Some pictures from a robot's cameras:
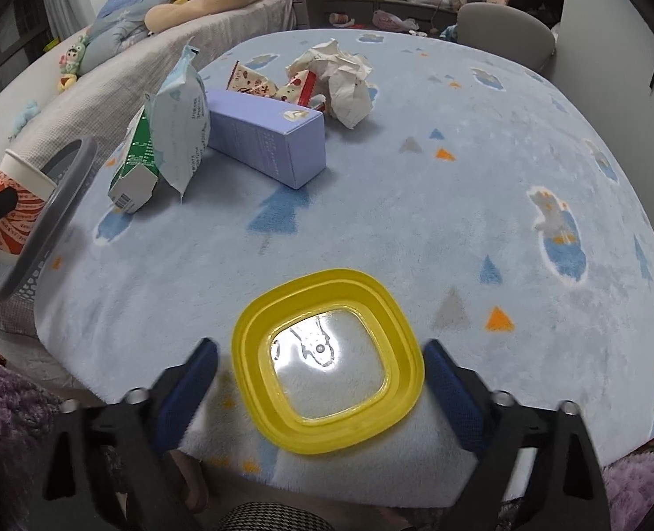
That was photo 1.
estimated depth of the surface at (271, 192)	170 mm
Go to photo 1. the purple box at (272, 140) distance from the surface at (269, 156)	15 mm
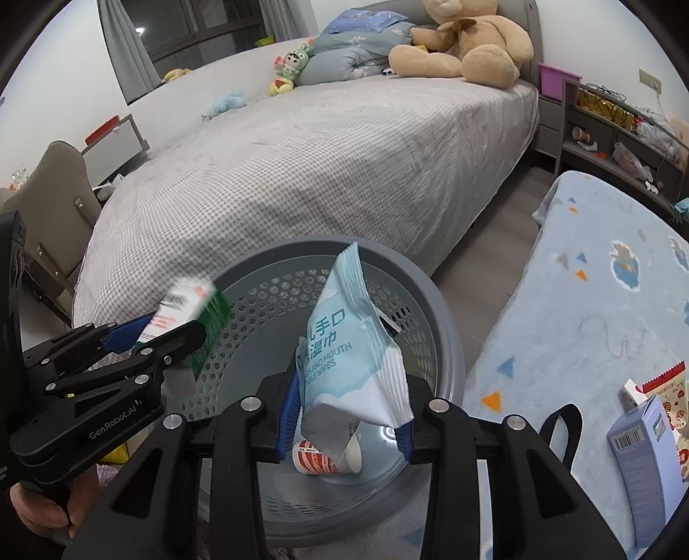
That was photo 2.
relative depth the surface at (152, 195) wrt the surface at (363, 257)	147 mm
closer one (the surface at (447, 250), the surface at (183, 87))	The surface at (447, 250)
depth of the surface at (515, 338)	174 mm
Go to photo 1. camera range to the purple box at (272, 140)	143 mm
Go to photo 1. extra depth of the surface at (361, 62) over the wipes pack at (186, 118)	32 mm
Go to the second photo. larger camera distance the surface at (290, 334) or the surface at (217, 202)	The surface at (290, 334)
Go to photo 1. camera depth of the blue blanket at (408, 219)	154 mm
